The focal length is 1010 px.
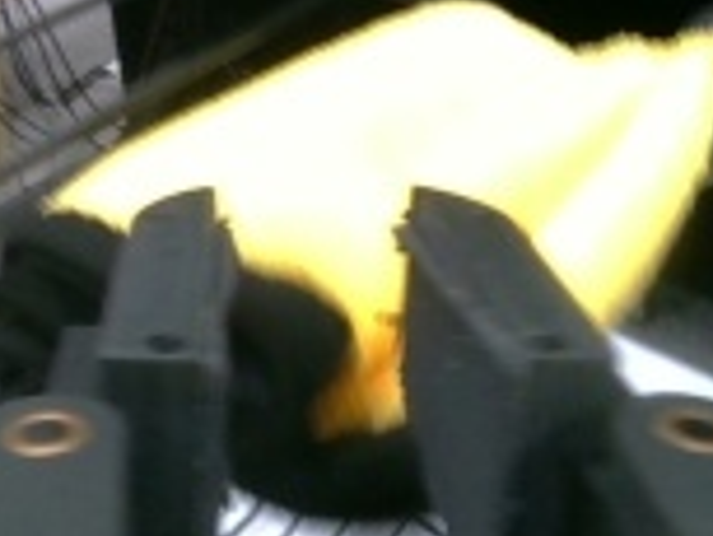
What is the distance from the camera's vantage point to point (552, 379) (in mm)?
71

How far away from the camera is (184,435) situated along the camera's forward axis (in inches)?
2.97

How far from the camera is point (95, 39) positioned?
1887 mm

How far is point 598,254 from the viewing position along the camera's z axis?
0.184 meters

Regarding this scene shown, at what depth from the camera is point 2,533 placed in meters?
0.057

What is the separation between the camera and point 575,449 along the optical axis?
7.2 cm
